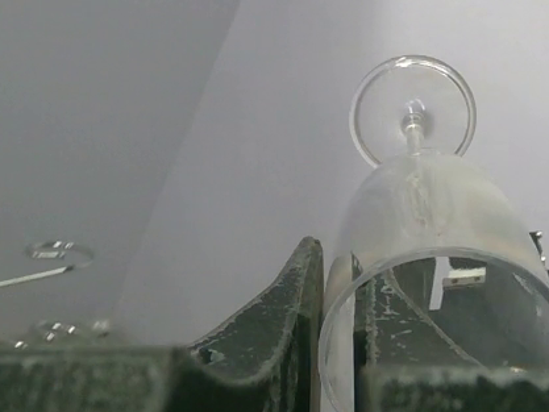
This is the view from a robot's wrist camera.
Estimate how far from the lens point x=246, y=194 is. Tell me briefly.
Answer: Its depth is about 91.6 cm.
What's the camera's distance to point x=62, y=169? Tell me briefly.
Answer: Around 82.7 cm.
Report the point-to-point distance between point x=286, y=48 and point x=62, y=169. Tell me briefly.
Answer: Around 36.2 cm.
